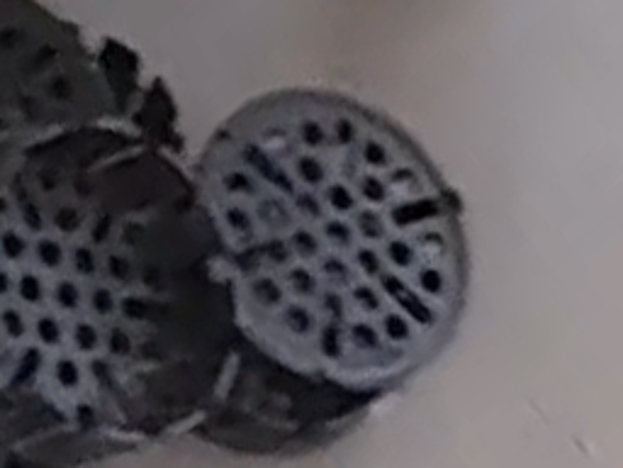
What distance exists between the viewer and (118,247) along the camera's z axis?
0.692 metres

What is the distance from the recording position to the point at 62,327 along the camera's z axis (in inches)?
25.97

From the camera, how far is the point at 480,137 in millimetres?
863

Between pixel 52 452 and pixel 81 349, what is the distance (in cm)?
4.3

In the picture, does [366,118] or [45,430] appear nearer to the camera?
[45,430]

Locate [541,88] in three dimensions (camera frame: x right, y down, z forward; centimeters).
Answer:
(11.3, -7.2, 87.8)

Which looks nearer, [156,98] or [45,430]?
[45,430]

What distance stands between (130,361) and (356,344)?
106 millimetres

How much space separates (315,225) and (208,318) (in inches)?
3.33

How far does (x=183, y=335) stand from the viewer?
675mm

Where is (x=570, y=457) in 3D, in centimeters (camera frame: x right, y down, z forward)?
(11.4, 9.9, 78.0)

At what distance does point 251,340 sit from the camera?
0.676m

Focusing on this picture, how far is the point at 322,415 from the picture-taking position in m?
0.756

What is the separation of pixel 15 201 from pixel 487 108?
305 millimetres

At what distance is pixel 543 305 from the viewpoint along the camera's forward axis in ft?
2.665

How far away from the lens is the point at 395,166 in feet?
2.539

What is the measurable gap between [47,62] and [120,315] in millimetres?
126

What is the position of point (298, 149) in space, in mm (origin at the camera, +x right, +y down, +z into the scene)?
(-6, -36, 753)

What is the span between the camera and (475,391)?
790 mm

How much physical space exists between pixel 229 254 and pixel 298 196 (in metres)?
0.049
